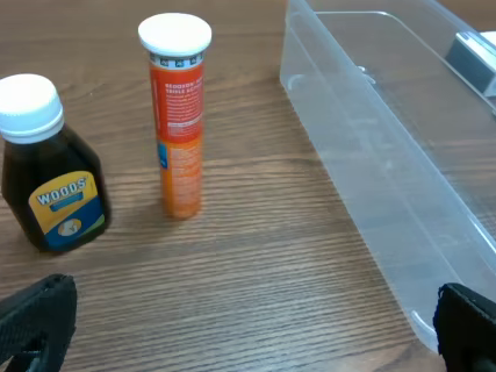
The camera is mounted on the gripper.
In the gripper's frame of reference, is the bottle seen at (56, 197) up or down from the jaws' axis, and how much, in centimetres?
3.3 centimetres down
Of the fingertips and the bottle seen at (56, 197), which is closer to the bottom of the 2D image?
the fingertips
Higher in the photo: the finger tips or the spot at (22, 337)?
the finger tips
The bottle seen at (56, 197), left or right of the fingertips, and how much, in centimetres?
10.7 centimetres to the left
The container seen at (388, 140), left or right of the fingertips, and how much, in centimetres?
7.9 centimetres to the right
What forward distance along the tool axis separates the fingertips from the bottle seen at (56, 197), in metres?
0.103 metres
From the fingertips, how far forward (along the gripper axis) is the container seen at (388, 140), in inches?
5.3 inches
